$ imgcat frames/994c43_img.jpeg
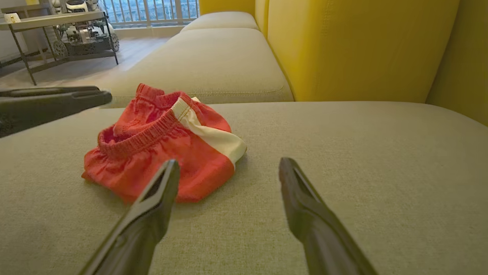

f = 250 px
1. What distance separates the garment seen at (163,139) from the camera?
256 millimeters
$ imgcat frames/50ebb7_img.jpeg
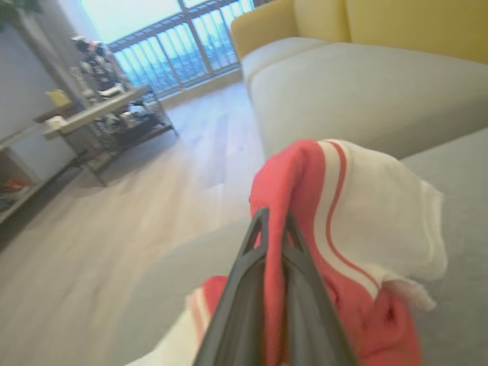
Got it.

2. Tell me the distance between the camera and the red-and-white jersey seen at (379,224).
125 millimeters
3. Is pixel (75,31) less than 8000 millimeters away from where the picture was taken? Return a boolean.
True
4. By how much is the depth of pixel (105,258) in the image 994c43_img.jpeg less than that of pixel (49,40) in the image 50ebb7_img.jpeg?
3072 millimeters
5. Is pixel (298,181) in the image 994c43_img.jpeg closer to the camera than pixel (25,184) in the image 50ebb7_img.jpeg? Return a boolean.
True
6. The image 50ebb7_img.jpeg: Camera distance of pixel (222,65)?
3680 millimeters
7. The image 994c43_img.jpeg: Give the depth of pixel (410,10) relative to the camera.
546 millimeters
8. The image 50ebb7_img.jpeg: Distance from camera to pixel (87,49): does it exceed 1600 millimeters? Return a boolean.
True
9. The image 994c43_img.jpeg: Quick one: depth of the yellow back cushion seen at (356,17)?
556 millimeters
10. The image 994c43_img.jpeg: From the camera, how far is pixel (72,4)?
2489 millimeters
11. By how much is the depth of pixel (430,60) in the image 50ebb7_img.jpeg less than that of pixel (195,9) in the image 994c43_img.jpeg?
3161 millimeters
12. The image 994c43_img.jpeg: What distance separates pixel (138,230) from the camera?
71 millimeters
